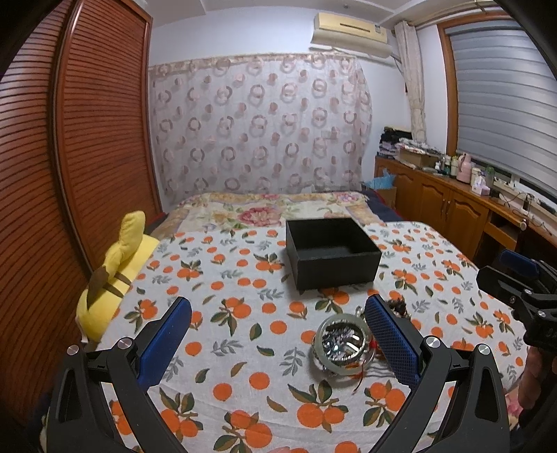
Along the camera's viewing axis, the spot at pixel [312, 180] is 224.9 centimetres out.
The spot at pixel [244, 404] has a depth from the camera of 16.0 centimetres.
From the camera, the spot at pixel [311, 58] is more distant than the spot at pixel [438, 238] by 118.0 centimetres.
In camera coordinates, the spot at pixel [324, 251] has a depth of 39.6 centimetres.
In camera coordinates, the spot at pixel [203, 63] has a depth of 152.8 centimetres.
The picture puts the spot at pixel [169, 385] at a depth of 16.7 centimetres.
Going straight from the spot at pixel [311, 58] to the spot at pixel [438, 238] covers 217.8 centimetres.
